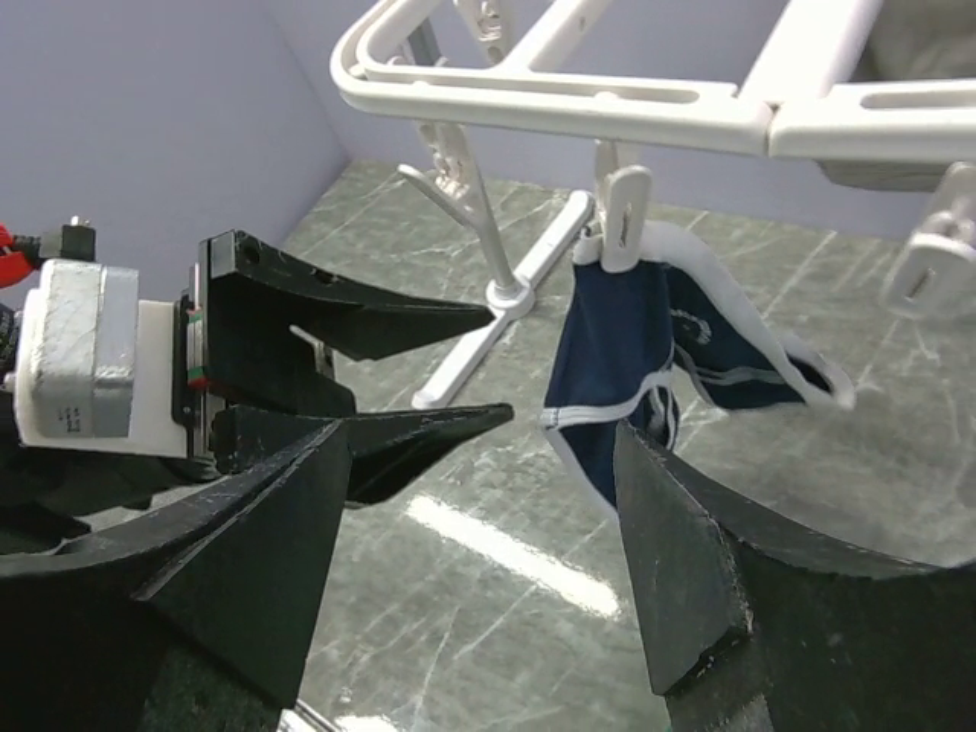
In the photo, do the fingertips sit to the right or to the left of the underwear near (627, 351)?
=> left
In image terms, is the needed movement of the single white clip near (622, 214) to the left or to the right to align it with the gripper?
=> left
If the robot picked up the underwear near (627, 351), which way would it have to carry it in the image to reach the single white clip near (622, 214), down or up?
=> up
